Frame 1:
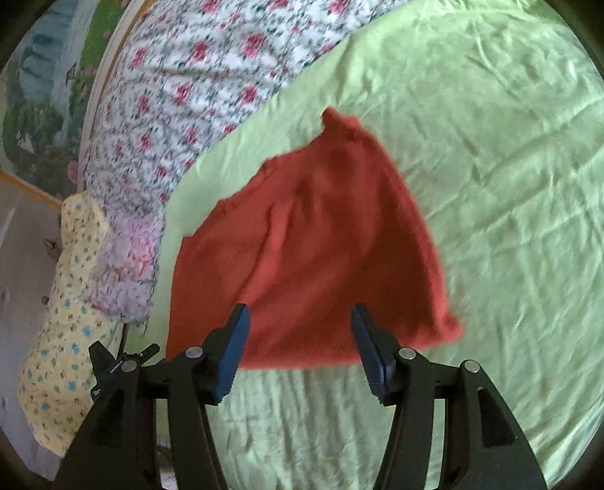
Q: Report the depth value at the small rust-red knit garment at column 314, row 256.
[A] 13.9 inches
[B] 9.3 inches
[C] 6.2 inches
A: B
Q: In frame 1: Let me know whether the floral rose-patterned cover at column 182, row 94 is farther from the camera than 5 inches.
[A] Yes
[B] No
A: A
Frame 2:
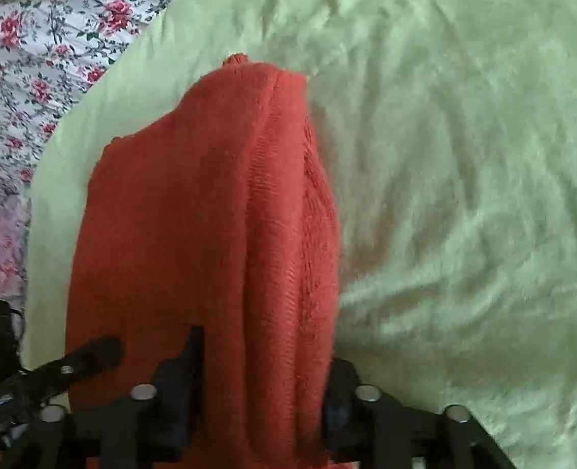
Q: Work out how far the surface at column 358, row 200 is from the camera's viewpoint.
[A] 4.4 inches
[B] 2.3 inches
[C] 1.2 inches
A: A
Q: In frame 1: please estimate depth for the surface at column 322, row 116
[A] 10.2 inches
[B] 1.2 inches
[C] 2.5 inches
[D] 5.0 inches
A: A
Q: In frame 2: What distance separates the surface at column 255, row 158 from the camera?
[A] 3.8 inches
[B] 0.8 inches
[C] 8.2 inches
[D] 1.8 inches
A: A
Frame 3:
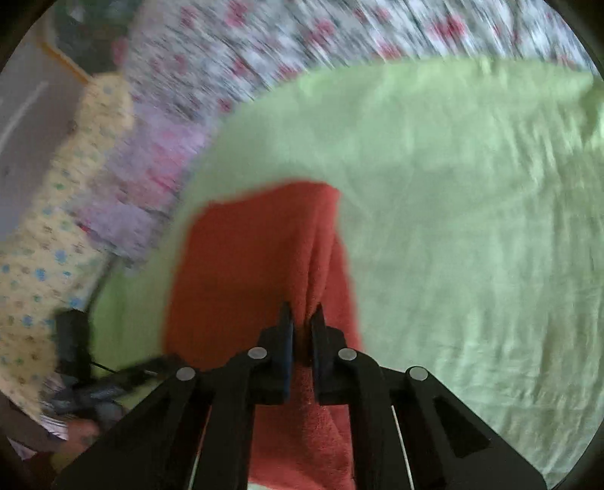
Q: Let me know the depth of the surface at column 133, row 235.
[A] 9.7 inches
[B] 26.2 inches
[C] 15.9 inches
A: C
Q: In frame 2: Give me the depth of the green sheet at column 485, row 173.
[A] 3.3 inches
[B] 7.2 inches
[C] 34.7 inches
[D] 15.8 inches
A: A
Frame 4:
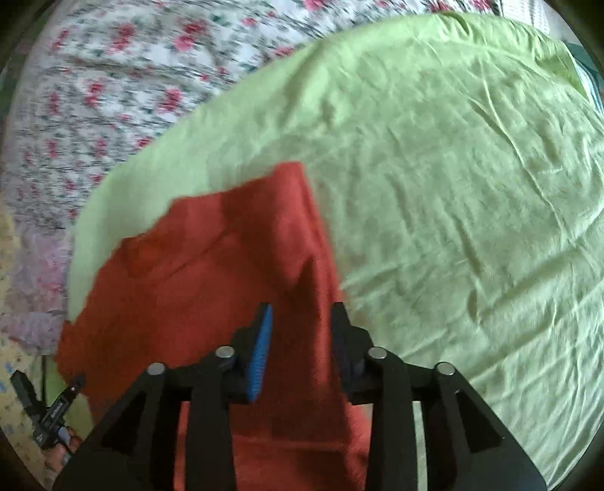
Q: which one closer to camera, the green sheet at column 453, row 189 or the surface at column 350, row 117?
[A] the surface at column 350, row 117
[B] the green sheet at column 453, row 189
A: B
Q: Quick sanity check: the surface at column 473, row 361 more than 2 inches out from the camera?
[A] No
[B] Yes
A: B
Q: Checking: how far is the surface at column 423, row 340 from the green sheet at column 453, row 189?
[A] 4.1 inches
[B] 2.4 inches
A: A
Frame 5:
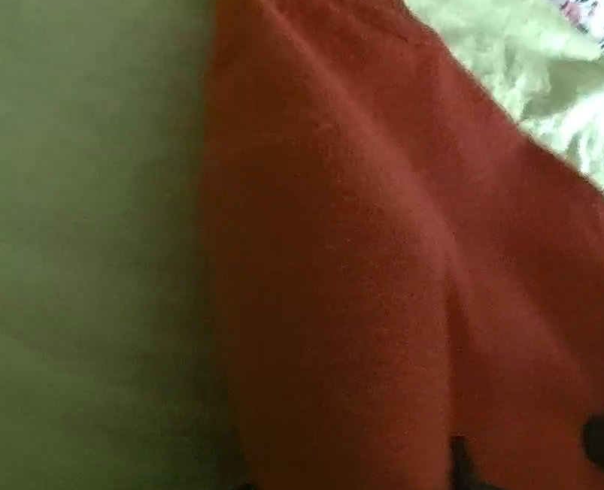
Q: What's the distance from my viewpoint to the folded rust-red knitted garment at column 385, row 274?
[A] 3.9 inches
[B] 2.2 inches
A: A
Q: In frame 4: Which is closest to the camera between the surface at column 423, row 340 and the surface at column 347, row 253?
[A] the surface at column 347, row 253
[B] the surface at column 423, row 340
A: B
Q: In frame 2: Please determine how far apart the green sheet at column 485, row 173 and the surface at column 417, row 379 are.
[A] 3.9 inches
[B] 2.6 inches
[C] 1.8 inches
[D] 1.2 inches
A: B
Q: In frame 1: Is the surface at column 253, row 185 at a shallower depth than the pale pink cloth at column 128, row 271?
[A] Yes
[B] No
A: A
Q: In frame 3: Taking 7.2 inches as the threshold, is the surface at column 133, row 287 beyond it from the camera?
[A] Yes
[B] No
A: A
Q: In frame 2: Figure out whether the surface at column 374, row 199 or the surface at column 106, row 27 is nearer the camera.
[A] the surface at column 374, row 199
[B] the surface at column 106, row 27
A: A
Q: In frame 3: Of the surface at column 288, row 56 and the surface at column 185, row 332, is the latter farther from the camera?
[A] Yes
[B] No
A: B
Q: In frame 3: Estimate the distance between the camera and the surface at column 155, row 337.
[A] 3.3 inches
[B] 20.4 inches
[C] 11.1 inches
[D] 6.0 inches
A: C
